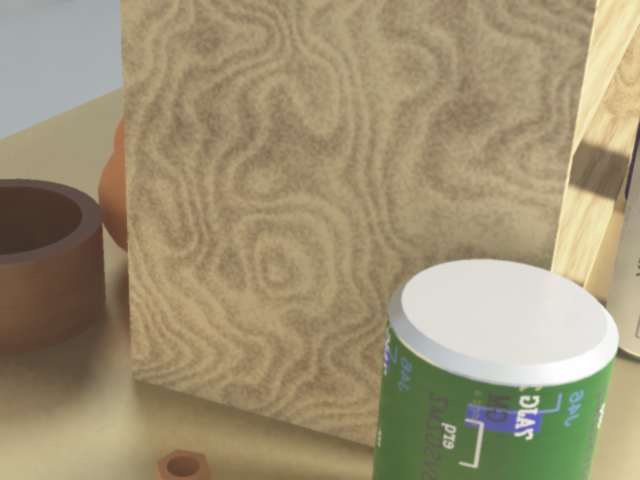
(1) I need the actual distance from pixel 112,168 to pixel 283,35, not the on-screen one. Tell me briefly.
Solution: Around 19.4 cm, point to point.
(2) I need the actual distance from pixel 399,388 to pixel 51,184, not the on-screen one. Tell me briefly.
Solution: Around 28.4 cm, point to point.
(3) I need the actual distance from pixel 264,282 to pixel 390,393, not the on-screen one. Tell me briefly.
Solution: Around 10.9 cm, point to point.
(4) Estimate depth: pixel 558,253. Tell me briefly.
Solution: Looks like 61.2 cm.
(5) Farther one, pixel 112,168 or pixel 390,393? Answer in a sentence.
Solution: That's pixel 112,168.
